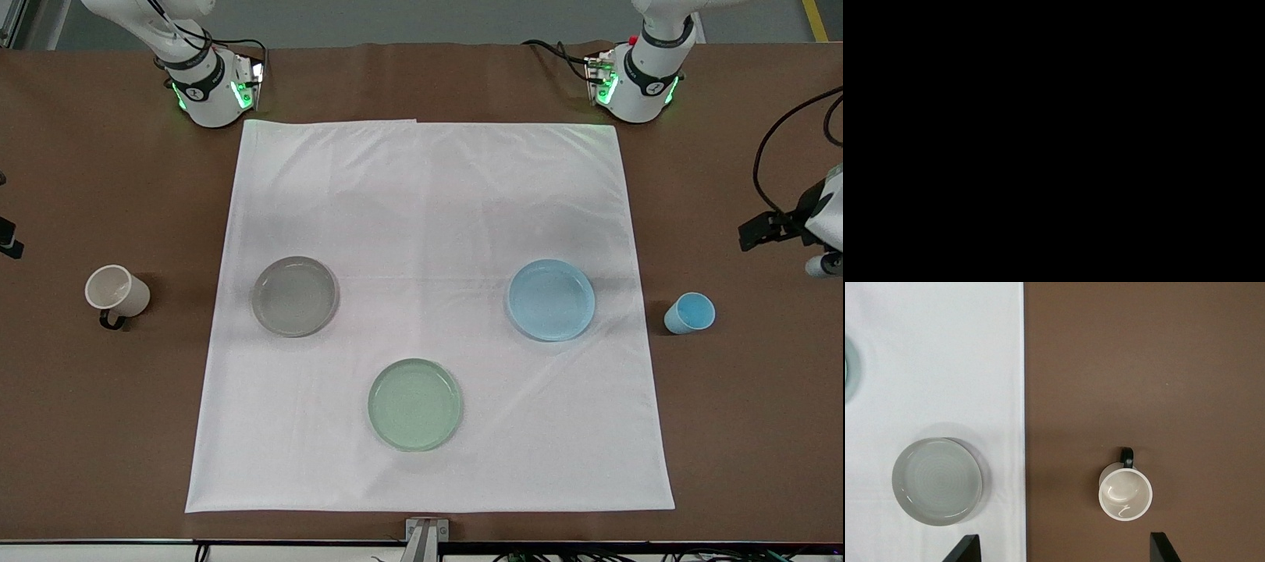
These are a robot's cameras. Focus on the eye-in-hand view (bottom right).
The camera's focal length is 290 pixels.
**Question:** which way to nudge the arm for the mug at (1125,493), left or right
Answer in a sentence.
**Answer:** In this image, the mug at (1125,493) sits on the gripper's right.

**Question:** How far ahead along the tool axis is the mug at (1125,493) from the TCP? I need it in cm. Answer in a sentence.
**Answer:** Projected onto the approach axis, the distance from the fingertips to the mug at (1125,493) comes to 41.2 cm.

